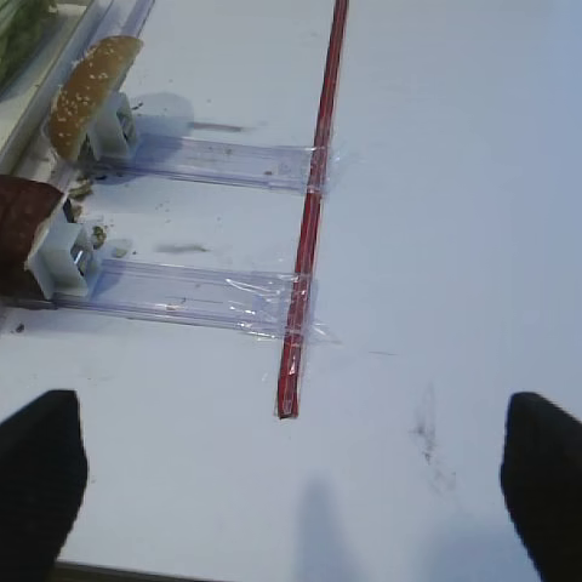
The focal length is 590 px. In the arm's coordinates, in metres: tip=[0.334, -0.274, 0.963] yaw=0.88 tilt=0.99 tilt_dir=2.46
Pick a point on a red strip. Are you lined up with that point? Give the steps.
Red strip: at (309, 218)
Where the gripper would land if it went straight down: (298, 573)
Error right in the image ~ 0.008 m
Error up in the image ~ 0.202 m
Image right, in the arm's axes = (cos(yaw), sin(yaw)) = (cos(0.88), sin(0.88)) = (0.637, 0.771)
Image up, in the arm's axes = (-sin(yaw), cos(yaw)) = (-0.771, 0.637)
Move = error right * image right + error up * image up = 0.008 * (0.637, 0.771) + 0.202 * (-0.771, 0.637) = (-0.151, 0.135) m
New position = tip + move = (0.334, -0.274) + (-0.151, 0.135) = (0.183, -0.139) m
Length of the move = sqrt((-0.151)**2 + 0.135**2) = 0.203 m
Lined up (within 0.02 m)? 0.203 >= 0.02, so no
